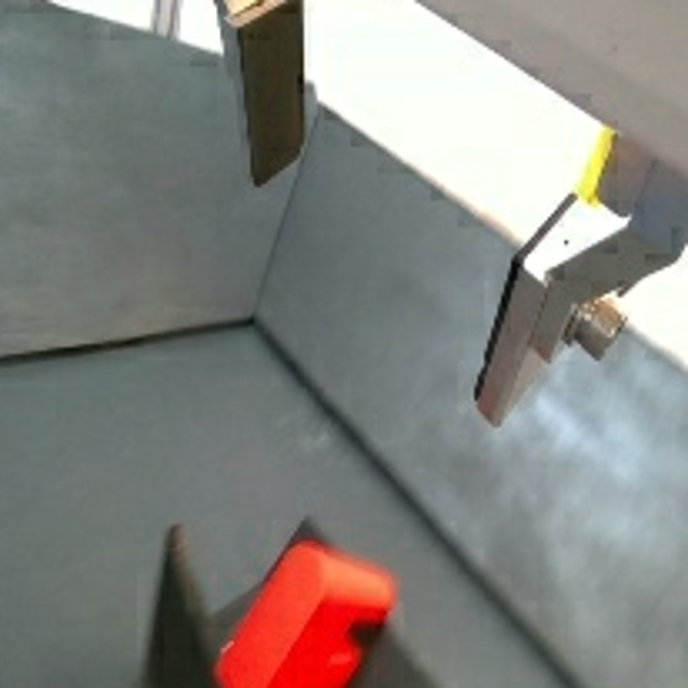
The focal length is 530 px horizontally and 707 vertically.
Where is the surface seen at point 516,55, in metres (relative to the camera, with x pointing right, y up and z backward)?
(0.024, 0.031, -0.075)

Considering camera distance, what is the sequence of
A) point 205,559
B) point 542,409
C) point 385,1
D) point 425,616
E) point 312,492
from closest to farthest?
point 205,559 < point 425,616 < point 312,492 < point 542,409 < point 385,1

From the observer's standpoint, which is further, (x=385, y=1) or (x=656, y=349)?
(x=385, y=1)

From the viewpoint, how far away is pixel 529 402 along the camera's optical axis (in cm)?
42.1

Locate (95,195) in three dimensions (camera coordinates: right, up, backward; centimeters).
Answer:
(-19.9, 8.9, -41.7)

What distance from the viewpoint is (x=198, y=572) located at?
1.005 feet

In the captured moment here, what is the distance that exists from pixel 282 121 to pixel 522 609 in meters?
0.32

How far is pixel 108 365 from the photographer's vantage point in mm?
406

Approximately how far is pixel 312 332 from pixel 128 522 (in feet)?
0.75

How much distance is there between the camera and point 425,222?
516 mm

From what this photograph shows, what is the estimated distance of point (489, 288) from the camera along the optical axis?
0.47 meters

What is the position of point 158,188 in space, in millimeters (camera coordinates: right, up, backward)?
(-162, 102, -458)

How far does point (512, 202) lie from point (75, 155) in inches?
16.49

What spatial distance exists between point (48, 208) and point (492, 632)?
0.40 metres

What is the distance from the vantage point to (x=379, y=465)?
440mm

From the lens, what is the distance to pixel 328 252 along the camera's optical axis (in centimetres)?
52.8

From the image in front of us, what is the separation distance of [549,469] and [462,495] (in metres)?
0.07

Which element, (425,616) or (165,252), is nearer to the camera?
(425,616)

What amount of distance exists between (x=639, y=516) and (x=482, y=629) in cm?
13.0

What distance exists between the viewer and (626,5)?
2.59 inches

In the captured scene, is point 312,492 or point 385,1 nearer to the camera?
point 312,492

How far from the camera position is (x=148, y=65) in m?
0.47

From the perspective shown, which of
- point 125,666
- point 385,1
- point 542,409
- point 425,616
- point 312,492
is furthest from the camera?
point 385,1
